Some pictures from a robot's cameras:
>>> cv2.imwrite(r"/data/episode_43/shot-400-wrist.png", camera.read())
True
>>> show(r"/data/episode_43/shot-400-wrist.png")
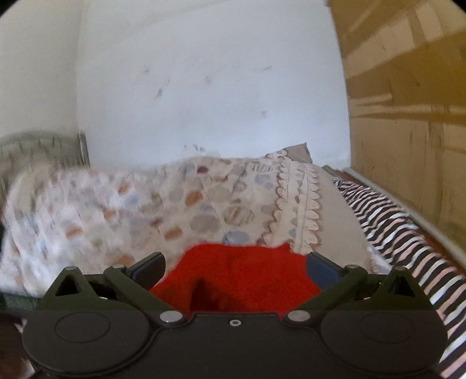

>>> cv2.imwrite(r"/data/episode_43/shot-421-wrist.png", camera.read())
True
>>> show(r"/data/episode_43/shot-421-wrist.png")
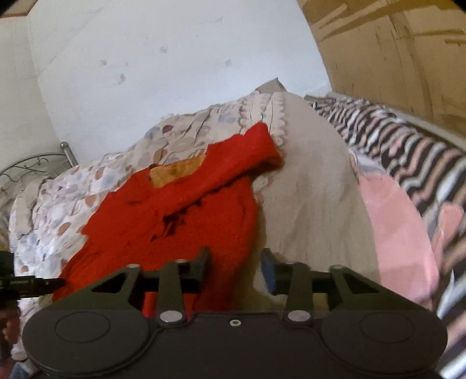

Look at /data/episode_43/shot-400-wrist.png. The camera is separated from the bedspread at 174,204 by 65.7 cm.
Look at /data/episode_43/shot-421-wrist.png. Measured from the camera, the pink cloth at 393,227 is 16.2 cm away.
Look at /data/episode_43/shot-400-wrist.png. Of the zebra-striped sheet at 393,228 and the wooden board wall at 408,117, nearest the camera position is the zebra-striped sheet.
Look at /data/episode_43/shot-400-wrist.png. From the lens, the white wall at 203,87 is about 142.3 cm away.
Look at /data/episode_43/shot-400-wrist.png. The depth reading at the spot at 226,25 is 122.7 cm.
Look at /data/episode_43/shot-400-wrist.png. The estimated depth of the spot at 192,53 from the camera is 133.9 cm.
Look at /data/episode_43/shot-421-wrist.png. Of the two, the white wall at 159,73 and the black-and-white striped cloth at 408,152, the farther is the white wall.
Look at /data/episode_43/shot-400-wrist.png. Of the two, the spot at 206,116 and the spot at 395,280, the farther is the spot at 206,116.
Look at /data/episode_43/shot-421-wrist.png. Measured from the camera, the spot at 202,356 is 4.1 cm away.
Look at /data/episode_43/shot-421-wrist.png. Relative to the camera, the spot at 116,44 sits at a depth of 116.4 cm.
